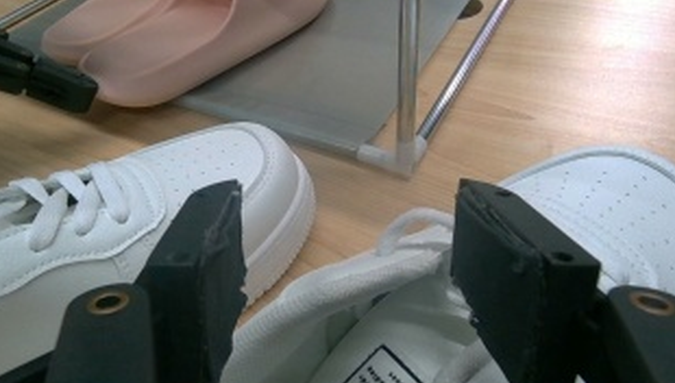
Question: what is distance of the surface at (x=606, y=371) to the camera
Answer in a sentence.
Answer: From where the picture was taken, the surface at (x=606, y=371) is about 6.9 cm away.

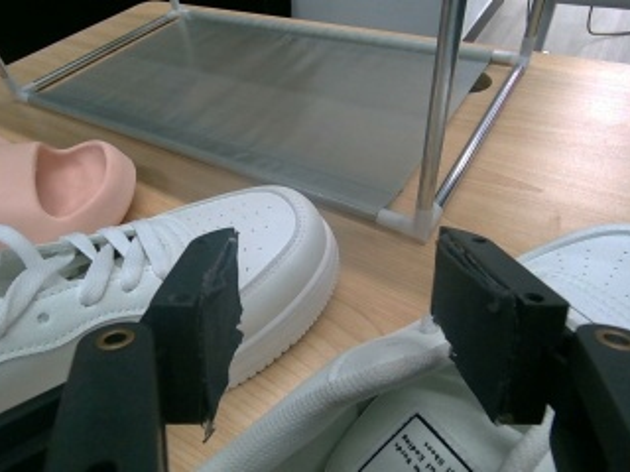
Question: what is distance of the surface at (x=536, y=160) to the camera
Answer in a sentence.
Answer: From where the picture was taken, the surface at (x=536, y=160) is about 32.4 cm away.

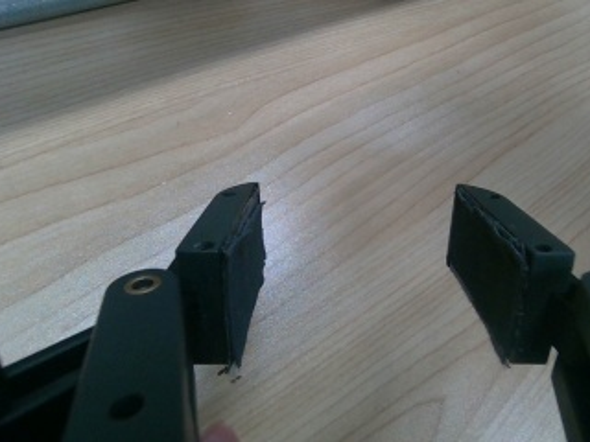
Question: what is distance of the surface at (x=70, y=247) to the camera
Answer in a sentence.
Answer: From where the picture was taken, the surface at (x=70, y=247) is about 12.9 cm away.

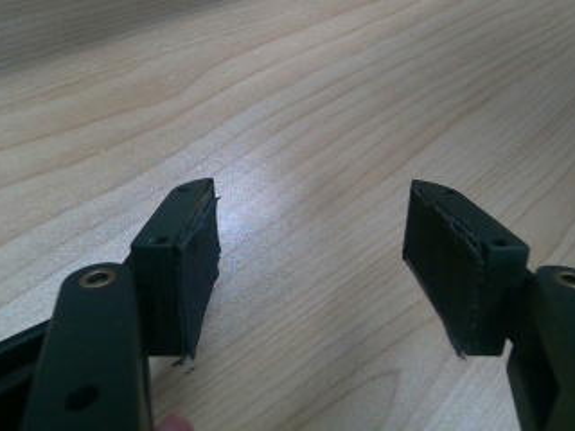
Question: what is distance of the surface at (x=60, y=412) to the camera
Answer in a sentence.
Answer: From where the picture was taken, the surface at (x=60, y=412) is about 4.7 cm away.

